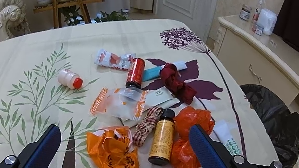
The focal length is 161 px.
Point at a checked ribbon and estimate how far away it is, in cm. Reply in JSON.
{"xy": [146, 124], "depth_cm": 18.6}
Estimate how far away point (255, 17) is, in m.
0.78
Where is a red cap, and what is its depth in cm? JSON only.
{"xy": [77, 83], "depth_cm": 23.9}
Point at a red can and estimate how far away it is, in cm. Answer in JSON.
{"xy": [135, 72], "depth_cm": 24.1}
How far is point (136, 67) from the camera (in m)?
0.25
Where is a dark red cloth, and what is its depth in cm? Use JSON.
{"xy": [177, 80], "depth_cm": 23.4}
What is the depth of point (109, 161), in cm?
14.2
